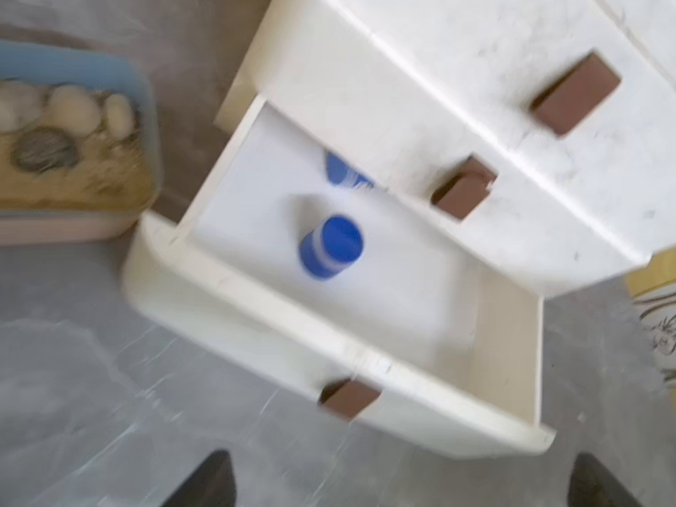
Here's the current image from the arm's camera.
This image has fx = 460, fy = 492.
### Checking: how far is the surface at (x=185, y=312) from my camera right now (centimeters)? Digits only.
24.9

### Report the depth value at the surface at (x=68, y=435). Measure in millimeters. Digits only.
240

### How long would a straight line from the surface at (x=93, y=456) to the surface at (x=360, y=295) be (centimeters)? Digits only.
17.8

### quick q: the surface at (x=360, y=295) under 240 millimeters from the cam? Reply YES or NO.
NO

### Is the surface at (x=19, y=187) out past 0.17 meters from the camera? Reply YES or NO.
YES

